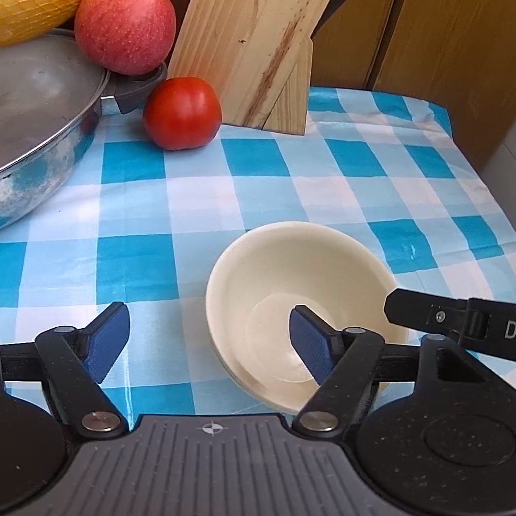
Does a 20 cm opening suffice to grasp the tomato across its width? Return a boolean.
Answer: true
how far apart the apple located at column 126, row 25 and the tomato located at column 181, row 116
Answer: approximately 9.3 cm
